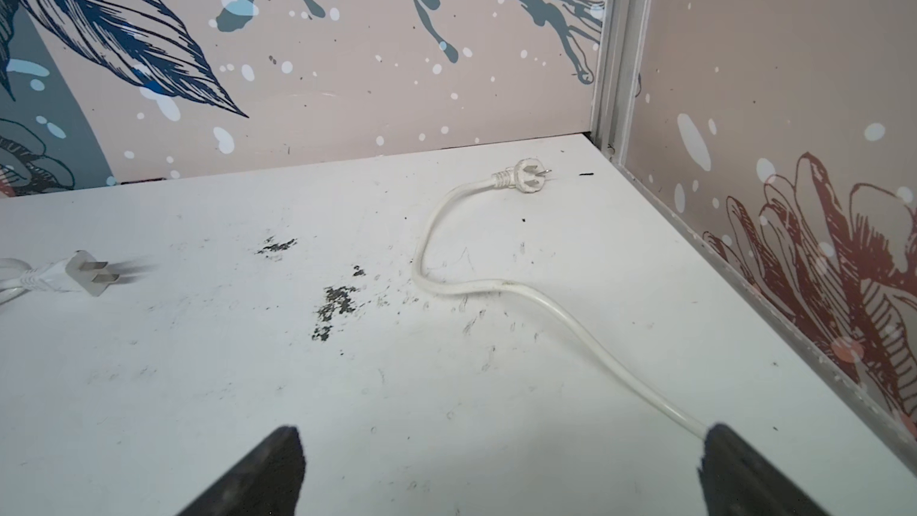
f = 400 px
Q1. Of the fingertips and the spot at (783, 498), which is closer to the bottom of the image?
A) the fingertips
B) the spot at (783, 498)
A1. B

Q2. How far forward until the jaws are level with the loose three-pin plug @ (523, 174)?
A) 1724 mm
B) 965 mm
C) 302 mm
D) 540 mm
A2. C

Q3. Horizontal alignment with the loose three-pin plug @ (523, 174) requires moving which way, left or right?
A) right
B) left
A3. A

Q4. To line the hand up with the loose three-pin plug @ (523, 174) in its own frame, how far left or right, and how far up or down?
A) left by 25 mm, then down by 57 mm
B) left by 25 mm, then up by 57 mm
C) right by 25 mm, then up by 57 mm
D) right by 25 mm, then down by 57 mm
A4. D

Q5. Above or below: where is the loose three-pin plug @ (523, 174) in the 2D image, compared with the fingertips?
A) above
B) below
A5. A

